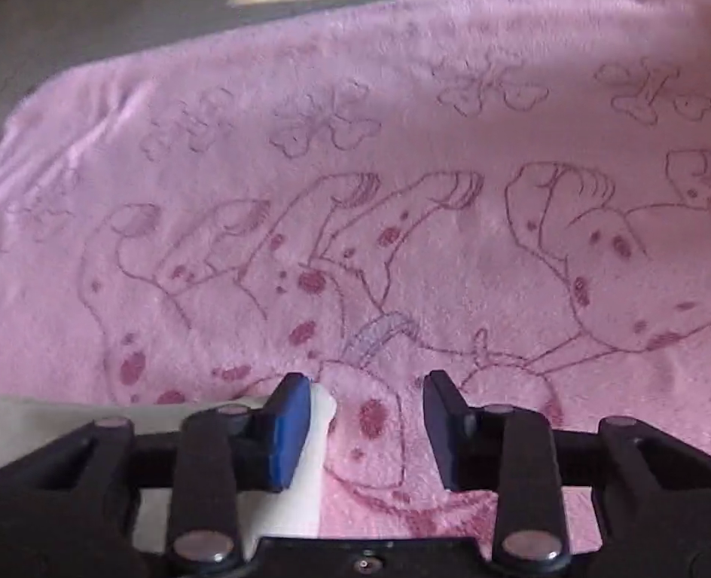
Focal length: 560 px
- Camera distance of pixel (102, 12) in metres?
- around 1.500 metres
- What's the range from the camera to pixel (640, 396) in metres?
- around 0.199 metres
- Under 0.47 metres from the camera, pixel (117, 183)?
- yes
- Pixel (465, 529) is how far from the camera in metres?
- around 0.189 metres
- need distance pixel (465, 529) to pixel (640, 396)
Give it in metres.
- around 0.086 metres
